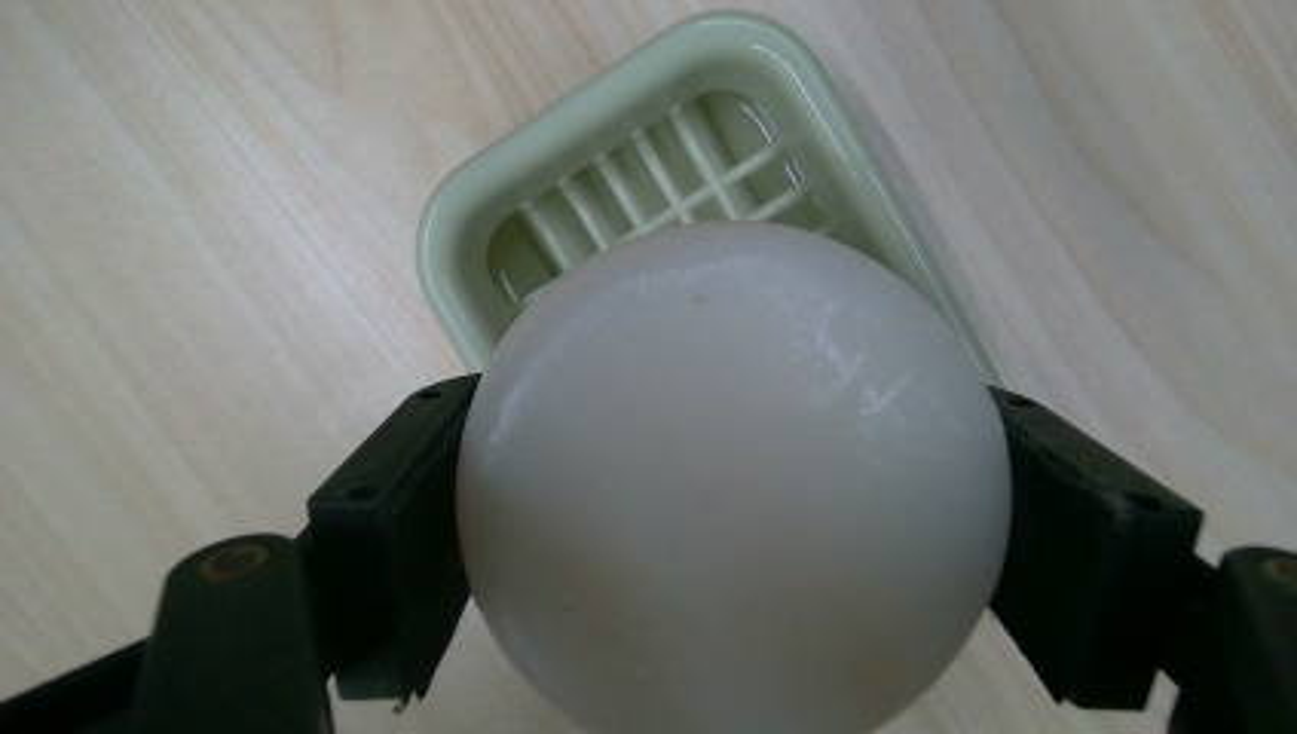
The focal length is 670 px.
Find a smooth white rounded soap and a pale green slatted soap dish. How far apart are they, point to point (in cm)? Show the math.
Smooth white rounded soap: pixel (735, 454), depth ≈ 7.1 cm
Pale green slatted soap dish: pixel (705, 133), depth ≈ 13.8 cm
Offset in the image plane ≈ 5.8 cm
Depth offset = 13.8 - 7.1 = 6.7 cm
Total distance = sqrt(offset in the image plane^2 + depth offset^2) = sqrt(5.8^2 + 6.7^2) = 8.9 cm
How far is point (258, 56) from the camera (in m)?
0.150
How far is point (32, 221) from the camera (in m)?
0.158
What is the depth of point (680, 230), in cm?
7.6
